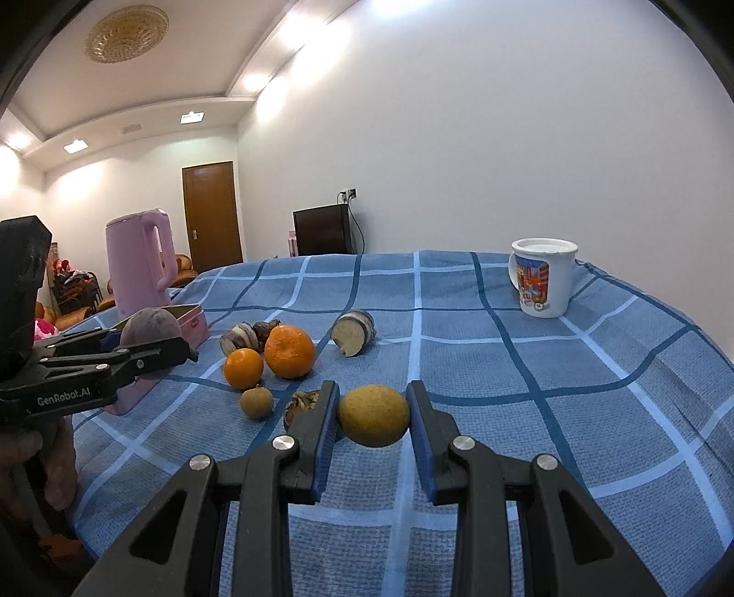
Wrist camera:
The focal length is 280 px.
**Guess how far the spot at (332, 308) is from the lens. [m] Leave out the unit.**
0.433

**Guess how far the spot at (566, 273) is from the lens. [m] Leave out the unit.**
0.304

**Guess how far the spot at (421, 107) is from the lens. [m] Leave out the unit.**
1.273

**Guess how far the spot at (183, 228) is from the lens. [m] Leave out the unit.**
3.548

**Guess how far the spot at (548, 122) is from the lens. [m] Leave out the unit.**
0.826

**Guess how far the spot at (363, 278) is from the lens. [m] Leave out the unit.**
0.487

